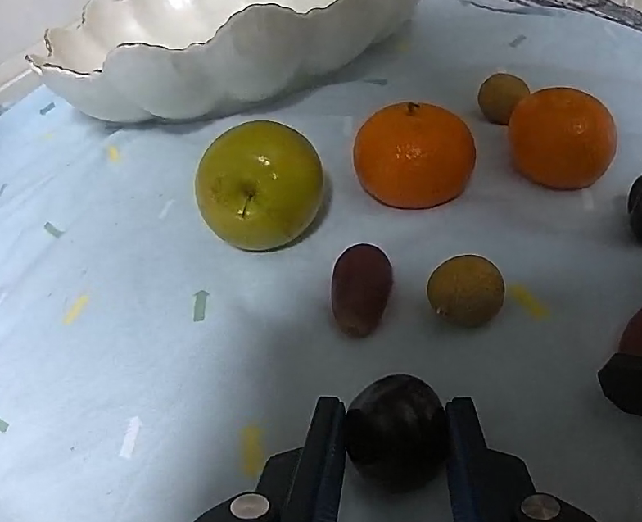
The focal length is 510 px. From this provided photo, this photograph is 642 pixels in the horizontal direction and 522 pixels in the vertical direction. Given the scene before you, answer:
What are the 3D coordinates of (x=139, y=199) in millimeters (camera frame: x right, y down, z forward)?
(-90, -30, 235)

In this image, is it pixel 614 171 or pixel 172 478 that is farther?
pixel 614 171

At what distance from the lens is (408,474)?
10.8cm

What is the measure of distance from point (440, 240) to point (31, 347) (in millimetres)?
168

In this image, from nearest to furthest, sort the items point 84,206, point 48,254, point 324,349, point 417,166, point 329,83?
point 324,349, point 417,166, point 48,254, point 84,206, point 329,83

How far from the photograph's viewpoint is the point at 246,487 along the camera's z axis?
0.410ft

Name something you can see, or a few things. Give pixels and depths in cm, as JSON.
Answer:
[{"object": "green apple", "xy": [259, 185], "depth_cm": 16.9}, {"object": "white scalloped bowl", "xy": [318, 39], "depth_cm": 23.4}, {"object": "dark plum", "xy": [398, 443], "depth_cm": 10.7}, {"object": "pale blue cloth", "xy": [73, 383], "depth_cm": 16.3}]

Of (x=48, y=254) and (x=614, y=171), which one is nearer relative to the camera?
(x=614, y=171)

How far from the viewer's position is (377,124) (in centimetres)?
18.0

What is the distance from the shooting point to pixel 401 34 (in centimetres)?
31.6

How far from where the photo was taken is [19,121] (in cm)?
35.9

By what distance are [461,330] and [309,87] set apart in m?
0.186

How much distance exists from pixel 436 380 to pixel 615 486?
0.058 metres

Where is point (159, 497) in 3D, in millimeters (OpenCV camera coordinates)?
(-48, 65, 127)

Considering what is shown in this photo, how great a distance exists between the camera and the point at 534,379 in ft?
0.422

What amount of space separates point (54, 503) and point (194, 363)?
0.067 m

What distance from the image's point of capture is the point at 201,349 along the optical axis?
0.162m

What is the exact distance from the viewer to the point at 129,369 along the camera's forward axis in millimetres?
162
